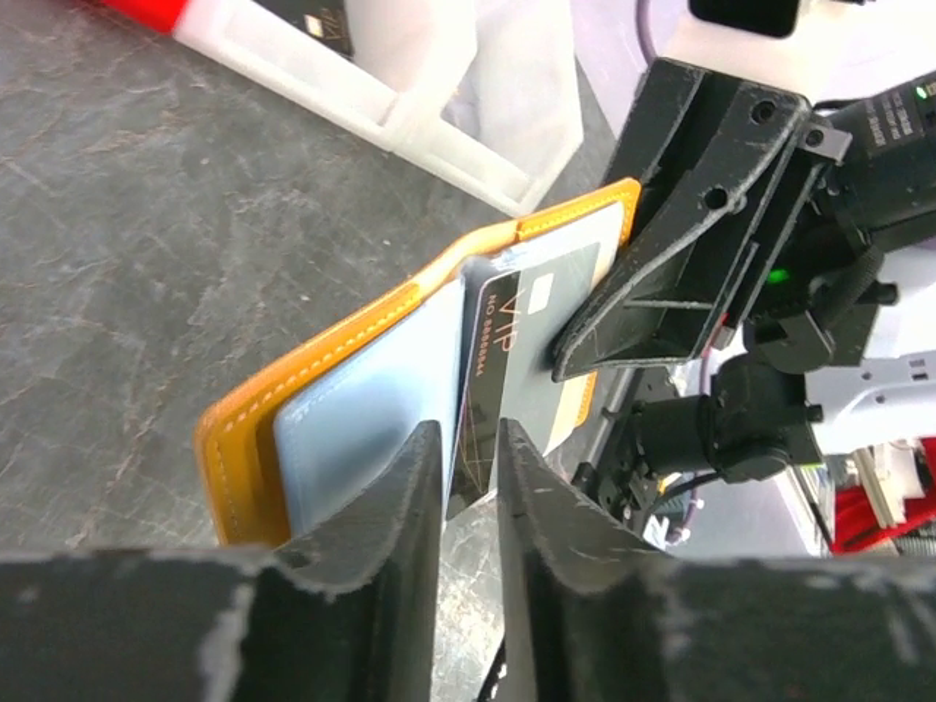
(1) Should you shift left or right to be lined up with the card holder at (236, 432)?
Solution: left
